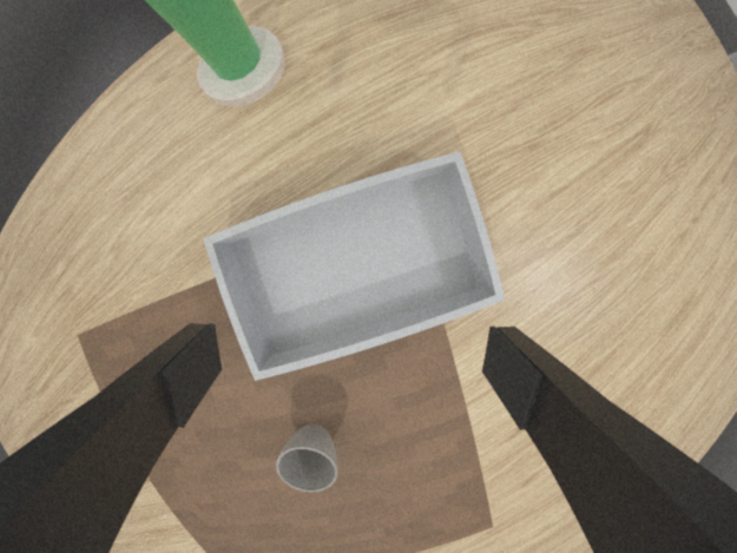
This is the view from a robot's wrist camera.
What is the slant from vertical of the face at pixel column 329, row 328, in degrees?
90

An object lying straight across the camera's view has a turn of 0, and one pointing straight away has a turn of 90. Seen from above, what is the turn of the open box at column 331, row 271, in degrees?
18

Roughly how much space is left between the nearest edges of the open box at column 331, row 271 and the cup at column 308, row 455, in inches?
2.7

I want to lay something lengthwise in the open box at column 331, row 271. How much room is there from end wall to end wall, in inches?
7.9

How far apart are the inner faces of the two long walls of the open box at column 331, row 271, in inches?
4.3

